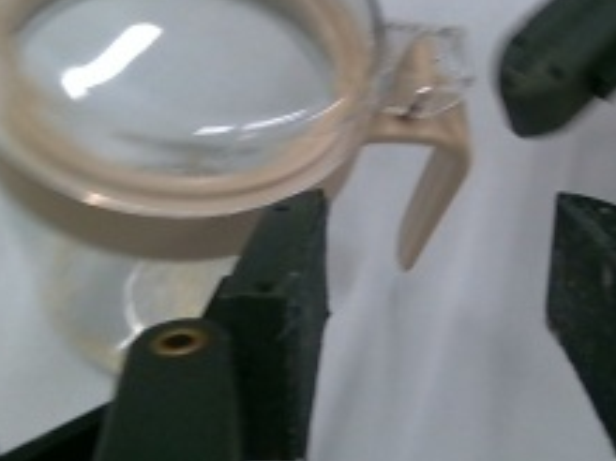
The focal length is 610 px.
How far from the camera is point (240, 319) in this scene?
0.246 feet

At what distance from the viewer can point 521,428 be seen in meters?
0.194

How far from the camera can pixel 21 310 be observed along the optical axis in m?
0.185

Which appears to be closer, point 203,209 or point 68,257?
point 203,209

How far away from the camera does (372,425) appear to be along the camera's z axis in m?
0.186

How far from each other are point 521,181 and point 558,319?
0.534 ft

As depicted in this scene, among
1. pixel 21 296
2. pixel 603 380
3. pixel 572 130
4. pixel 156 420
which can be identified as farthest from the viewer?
pixel 572 130

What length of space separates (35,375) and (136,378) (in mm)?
127

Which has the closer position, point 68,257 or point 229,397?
point 229,397

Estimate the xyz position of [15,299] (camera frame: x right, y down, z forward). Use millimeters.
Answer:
(-84, 20, 187)

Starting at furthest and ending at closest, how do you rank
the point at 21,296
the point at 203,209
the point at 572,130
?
1. the point at 572,130
2. the point at 21,296
3. the point at 203,209

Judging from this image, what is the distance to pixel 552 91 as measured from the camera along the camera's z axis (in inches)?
4.98

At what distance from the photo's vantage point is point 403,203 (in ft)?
0.760

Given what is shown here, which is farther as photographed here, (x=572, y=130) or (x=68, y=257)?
(x=572, y=130)

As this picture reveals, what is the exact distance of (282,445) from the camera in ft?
0.250

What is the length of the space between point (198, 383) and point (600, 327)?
0.055 m

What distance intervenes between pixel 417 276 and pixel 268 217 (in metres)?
0.129

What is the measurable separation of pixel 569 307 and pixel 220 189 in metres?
0.074

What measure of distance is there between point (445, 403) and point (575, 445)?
0.047 meters

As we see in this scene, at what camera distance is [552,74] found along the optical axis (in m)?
0.127

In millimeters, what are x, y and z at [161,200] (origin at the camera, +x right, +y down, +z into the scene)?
(-32, -6, 139)

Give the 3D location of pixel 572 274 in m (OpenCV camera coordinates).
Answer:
(0.042, 0.007, 0.092)

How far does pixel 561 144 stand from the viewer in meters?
0.265
